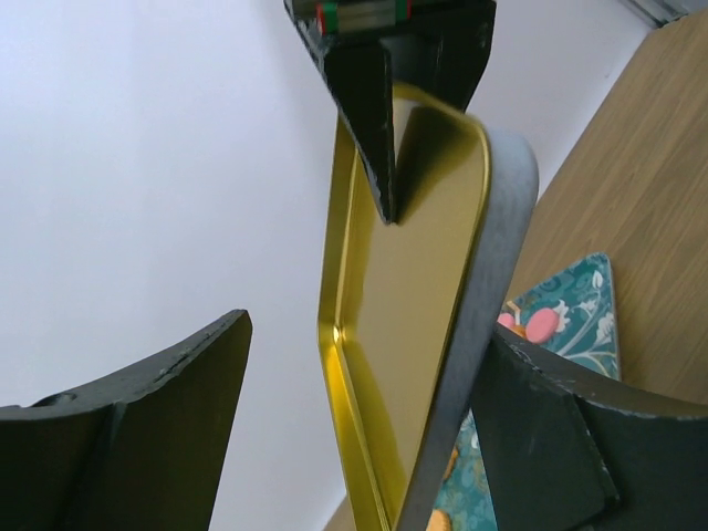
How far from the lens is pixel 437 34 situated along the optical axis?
172 mm

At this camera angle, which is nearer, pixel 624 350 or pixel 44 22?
pixel 624 350

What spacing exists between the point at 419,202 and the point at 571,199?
0.561 metres

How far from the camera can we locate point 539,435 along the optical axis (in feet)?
0.284

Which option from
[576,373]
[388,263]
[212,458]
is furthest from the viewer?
[388,263]

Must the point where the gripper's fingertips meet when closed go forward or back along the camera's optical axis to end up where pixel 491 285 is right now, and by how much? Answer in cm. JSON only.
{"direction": "back", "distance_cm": 4.5}

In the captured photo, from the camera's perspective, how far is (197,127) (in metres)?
0.647

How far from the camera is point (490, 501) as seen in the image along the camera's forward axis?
0.409 m

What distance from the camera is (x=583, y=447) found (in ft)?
0.229

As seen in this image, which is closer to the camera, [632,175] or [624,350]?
[624,350]

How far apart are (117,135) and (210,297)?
277 mm

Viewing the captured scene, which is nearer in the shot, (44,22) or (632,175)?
(632,175)

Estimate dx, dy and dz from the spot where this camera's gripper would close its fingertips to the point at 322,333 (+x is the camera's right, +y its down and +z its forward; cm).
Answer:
(-2.5, 3.2, 18.4)

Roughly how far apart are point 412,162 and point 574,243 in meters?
0.471

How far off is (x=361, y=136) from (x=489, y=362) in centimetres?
10.6

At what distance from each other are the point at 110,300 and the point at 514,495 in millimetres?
714

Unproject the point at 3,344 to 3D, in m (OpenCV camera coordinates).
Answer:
(-0.545, 0.116, 0.659)

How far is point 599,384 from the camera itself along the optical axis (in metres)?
0.084

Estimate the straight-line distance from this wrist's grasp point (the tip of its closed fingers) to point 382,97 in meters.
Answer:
0.088

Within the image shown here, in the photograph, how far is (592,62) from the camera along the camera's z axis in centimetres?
70.8

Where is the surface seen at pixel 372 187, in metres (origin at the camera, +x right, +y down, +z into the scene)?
(0.007, -0.037, 0.197)

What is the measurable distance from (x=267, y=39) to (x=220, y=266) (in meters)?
0.351

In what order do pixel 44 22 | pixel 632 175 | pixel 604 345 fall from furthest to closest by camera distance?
pixel 44 22 > pixel 632 175 > pixel 604 345

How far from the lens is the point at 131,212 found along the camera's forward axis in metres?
0.655

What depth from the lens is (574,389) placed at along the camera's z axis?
7.9 centimetres

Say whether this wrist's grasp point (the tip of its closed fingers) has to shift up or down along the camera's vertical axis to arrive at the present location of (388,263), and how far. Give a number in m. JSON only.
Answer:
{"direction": "up", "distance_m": 0.020}

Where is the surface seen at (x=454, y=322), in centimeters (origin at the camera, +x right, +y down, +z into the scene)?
(2.4, 1.3, 10.9)
